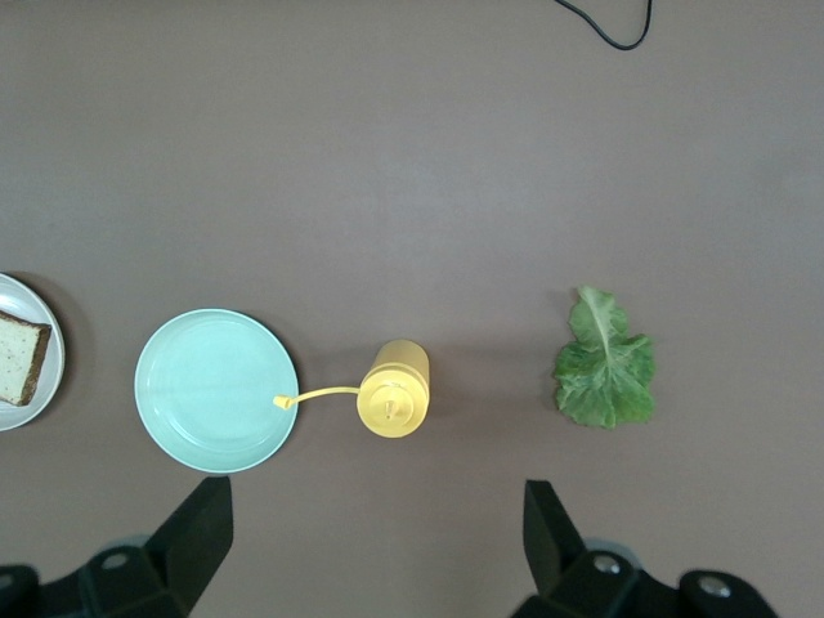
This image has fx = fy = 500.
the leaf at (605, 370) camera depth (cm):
56.6
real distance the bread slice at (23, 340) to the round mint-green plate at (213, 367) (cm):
23.5
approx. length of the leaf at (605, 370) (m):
0.157
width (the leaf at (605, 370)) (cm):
10.7
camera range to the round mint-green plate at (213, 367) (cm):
59.9
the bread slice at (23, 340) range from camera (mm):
601
